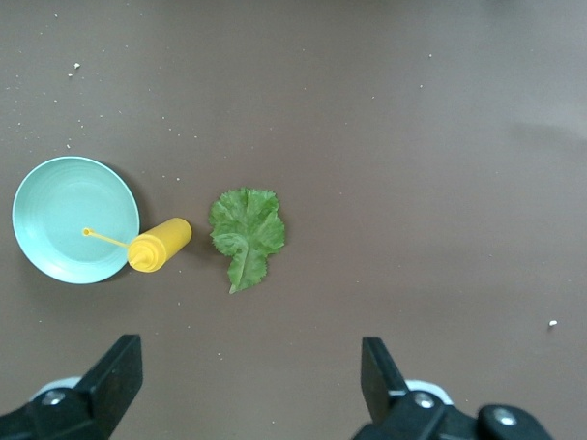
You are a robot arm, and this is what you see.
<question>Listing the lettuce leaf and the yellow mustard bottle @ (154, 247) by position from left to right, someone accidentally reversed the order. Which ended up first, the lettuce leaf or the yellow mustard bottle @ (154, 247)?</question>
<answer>The lettuce leaf.</answer>
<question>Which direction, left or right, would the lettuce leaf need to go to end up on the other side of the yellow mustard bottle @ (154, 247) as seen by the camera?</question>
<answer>Left.</answer>
